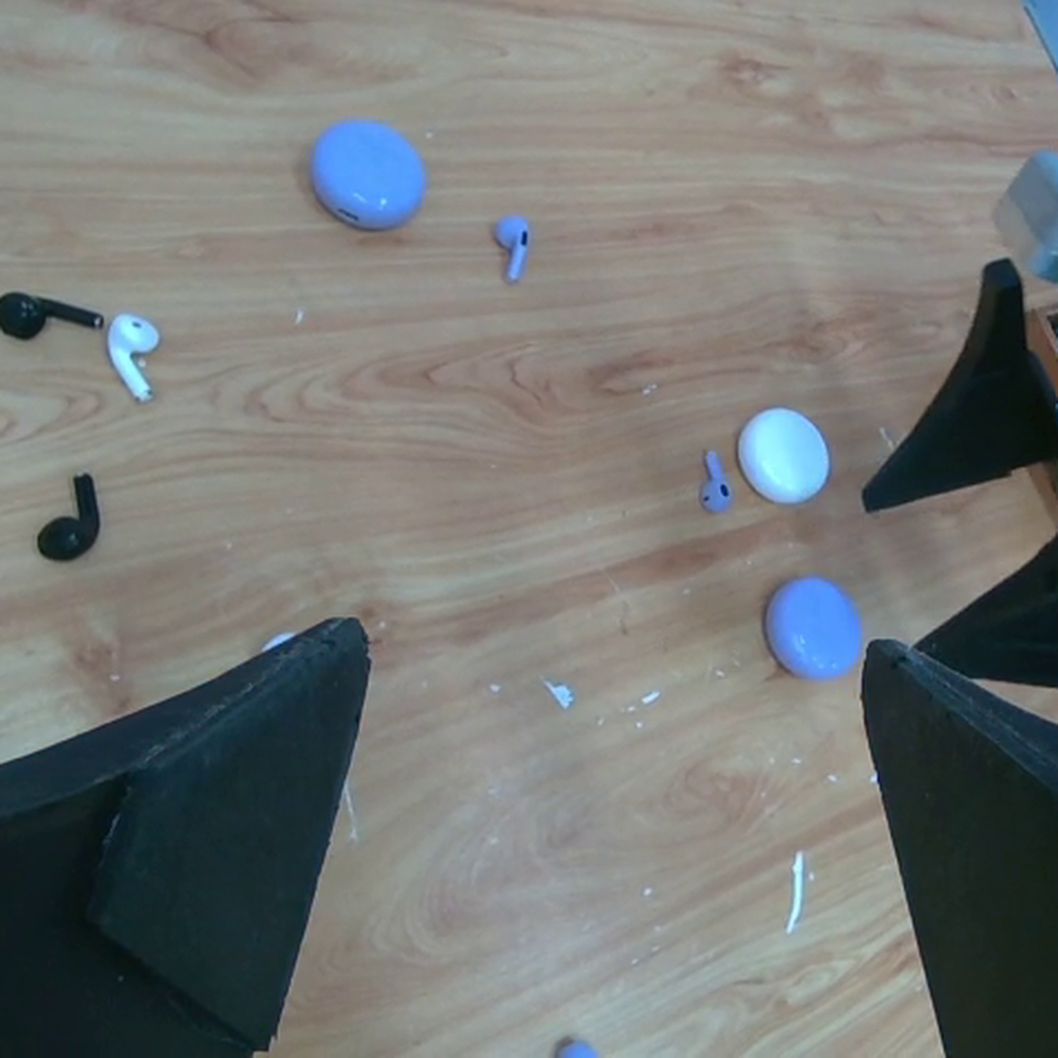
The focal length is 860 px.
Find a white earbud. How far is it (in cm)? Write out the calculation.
Pixel: (126, 355)
Endpoints: (125, 384), (136, 316)
Apparent size = √((136 − 125)² + (384 − 316)²) = 69 px
Physical size ≈ 2.7 cm
Depth = focal length × physical size ÷ apparent size = 860 × 2.7 ÷ 69 = 33.7 cm
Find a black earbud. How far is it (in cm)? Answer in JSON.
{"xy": [31, 316], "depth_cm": 30.6}
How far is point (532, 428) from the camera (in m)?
0.39
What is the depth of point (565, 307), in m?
0.42
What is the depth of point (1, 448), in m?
0.30
